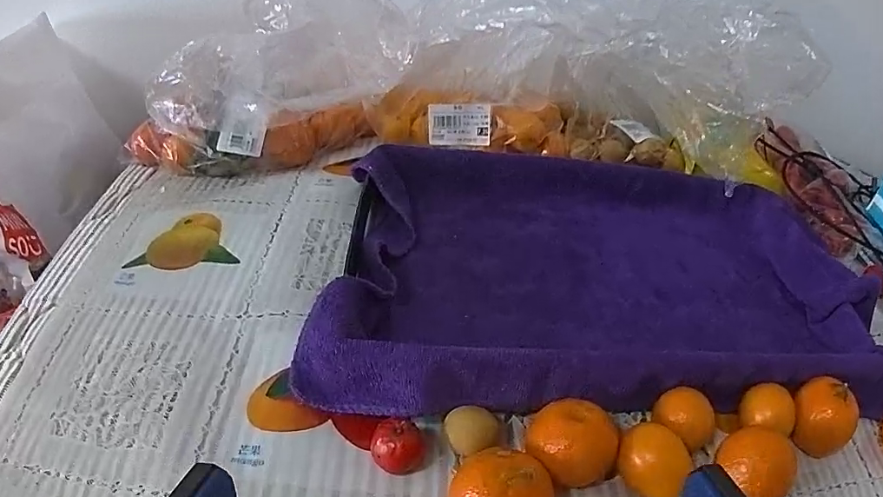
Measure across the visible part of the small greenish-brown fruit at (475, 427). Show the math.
True span: about 2.5 cm
Edges: (445, 437), (498, 420)
Span in pixels = sqrt((498 - 445)^2 + (437 - 420)^2) = 56 px
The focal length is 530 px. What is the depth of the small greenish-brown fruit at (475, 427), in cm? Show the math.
Distance from the camera = focal length * true span / span in pixels = 530 * 2.5 / 56 = 23.7 cm
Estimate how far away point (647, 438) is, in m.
0.221
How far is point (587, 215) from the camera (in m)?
0.392
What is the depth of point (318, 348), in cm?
24.0
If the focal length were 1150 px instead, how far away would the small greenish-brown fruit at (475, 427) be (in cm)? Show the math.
Distance from the camera = focal length * true span / span in pixels = 1150 * 2.5 / 56 = 51.3 cm
